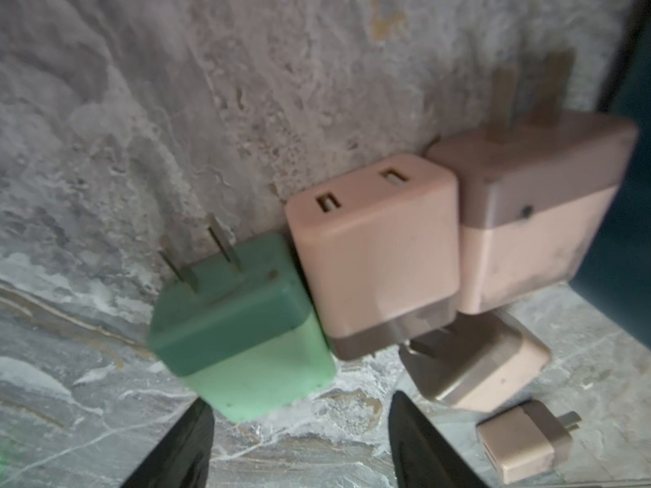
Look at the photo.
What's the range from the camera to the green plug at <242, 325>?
about 0.065 m
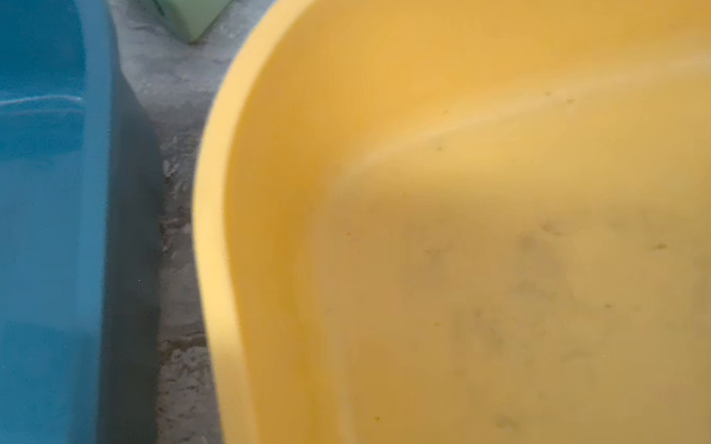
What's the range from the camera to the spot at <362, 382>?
about 0.144 m
